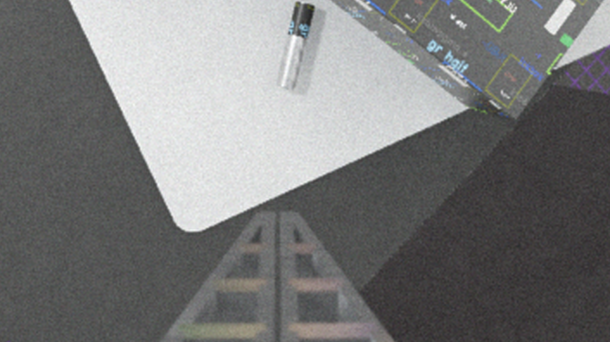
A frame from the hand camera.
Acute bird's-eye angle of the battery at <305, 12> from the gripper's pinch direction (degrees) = 77
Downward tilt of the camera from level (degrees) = 71
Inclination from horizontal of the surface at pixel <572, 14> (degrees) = 0
